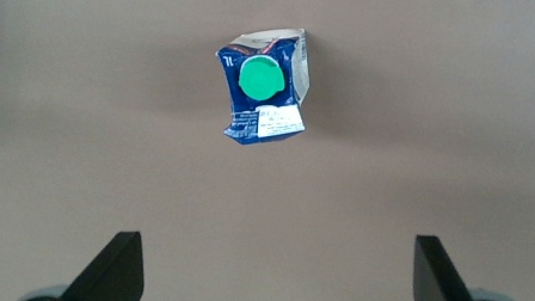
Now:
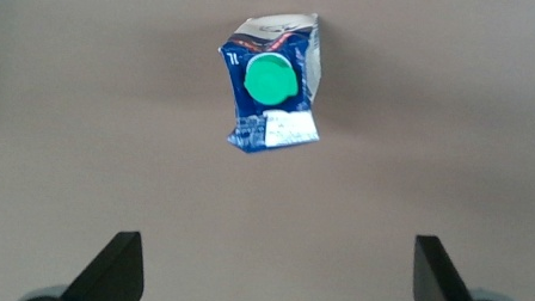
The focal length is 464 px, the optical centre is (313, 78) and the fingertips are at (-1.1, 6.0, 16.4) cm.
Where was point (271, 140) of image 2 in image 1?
[263, 132]
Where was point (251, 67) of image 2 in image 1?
[244, 68]
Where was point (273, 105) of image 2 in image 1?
[264, 100]
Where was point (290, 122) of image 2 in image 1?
[279, 115]
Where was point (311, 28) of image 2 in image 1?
[298, 37]
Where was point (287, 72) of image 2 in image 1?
[275, 71]
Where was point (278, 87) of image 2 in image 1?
[268, 85]
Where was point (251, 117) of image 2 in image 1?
[245, 112]
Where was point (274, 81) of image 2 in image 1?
[264, 79]
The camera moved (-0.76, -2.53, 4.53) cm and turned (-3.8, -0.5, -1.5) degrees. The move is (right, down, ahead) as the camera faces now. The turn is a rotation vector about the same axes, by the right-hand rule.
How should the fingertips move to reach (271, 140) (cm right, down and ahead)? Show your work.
Same point in image 1: (263, 132)
Lens distortion: small
Without the rotation = (263, 132) rotated by (3.8, 0.5, 1.5) degrees = (266, 100)
Shift in y = 100 - 140 = -40 px
Pixels from centre = 100 - 78 = 22 px
Depth = (focal length * move down - pixels from centre * move ahead) / shift = (464 * (-2.53) - 22 * 4.53) / (-40) = (-1173.92 - 99.66) / (-40) = -1273.58 / (-40) = 31.8 cm
Right of the camera = (x - centre x) * depth / focal length = (271 - 313) * 31.8 / 464 = -2.9 cm
Down from the camera = (y - centre y) * depth / focal length = (140 - 78) * 31.8 / 464 = 4.2 cm
From the fingertips = (right, down, depth) - fingertips = (-2.9, 4.2, 31.8) - (-1.1, 6.0, 16.4) = (-1.8, -1.8, 15.4) cm
Between the fingers? no
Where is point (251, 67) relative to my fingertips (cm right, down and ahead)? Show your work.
Same point in image 1: (244, 68)
Lens distortion: small
Without the rotation = (244, 68) rotated by (3.8, 0.5, 1.5) degrees = (249, 35)
Shift in y = 35 - 67 = -32 px
Pixels from centre = 35 - 78 = -43 px
Depth = (focal length * move down - pixels from centre * move ahead) / shift = (464 * (-2.53) - (-43) * 4.53) / (-32) = (-1173.92 - (-194.79)) / (-32) = -979.13 / (-32) = 30.6 cm
Right of the camera = (x - centre x) * depth / focal length = (251 - 313) * 30.6 / 464 = -4.1 cm
Down from the camera = (y - centre y) * depth / focal length = (67 - 78) * 30.6 / 464 = -0.7 cm
From the fingertips = (right, down, depth) - fingertips = (-4.1, -0.7, 30.6) - (-1.1, 6.0, 16.4) = (-3.0, -6.7, 14.2) cm
Between the fingers? no
